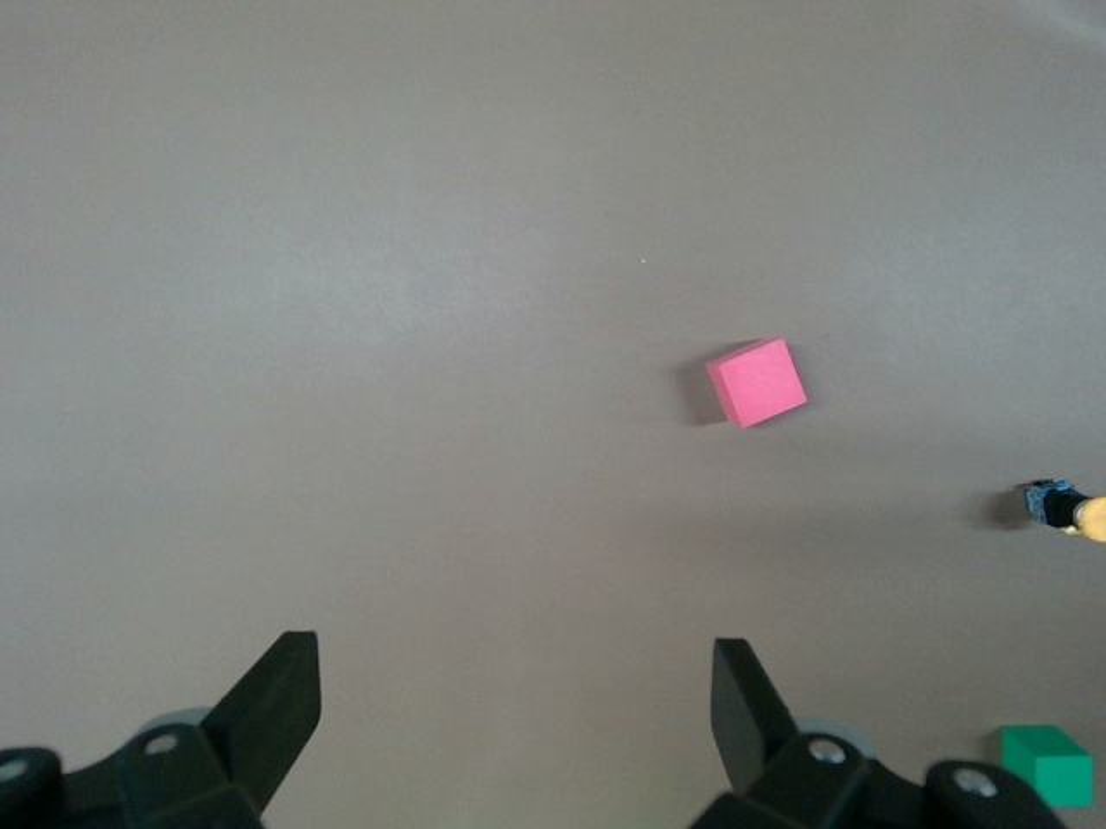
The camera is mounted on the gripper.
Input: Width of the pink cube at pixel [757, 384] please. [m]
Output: 0.066
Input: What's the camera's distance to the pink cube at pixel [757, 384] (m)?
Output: 0.571
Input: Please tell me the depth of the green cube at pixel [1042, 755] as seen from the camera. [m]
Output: 0.608
